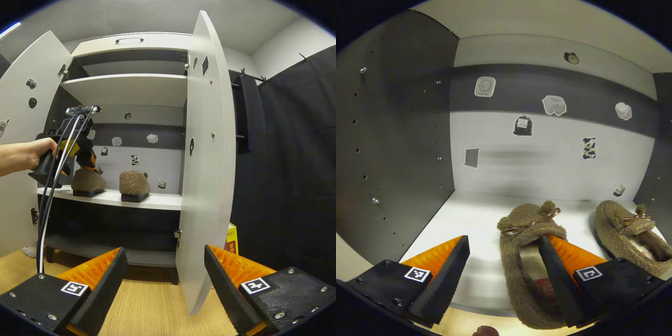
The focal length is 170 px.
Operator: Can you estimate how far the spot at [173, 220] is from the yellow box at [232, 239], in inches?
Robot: 11.8 inches
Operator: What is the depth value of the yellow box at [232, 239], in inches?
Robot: 18.4 inches
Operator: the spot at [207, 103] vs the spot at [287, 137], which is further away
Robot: the spot at [287, 137]
